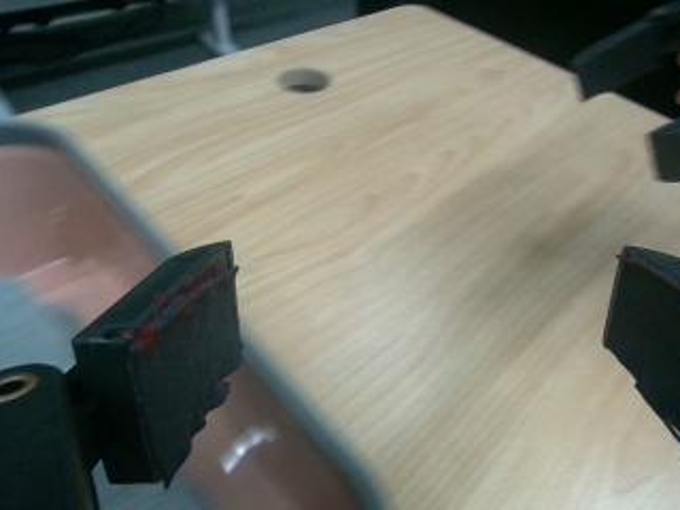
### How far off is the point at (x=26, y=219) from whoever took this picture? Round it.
The range from the camera to the point at (x=26, y=219) is 10 in.

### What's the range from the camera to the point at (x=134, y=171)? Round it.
The depth at the point at (x=134, y=171) is 14 in.

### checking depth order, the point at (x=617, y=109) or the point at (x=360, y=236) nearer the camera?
Comparing the point at (x=617, y=109) and the point at (x=360, y=236), the smaller distance from the camera belongs to the point at (x=360, y=236).

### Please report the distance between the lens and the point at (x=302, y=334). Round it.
From the lens, the point at (x=302, y=334) is about 10 in away.

